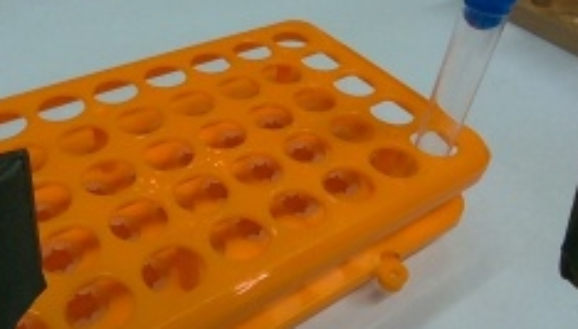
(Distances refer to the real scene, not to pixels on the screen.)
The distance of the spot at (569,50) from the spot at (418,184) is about 0.254 m.
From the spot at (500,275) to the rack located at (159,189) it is 0.144 m.
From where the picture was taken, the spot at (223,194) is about 0.181 m away.
